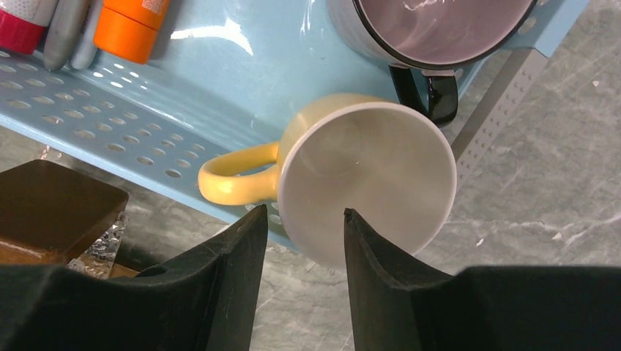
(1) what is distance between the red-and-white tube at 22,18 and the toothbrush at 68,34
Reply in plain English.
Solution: I get 1.9 centimetres.
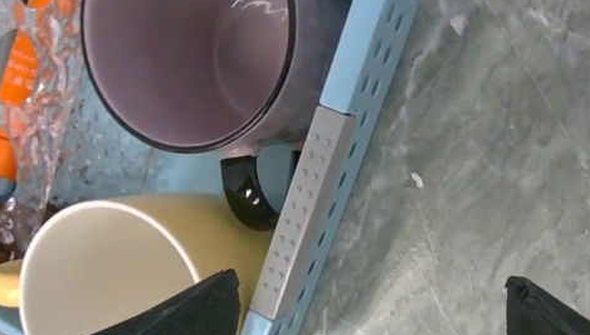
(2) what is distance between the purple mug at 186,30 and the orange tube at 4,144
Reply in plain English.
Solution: I get 10.0 centimetres.
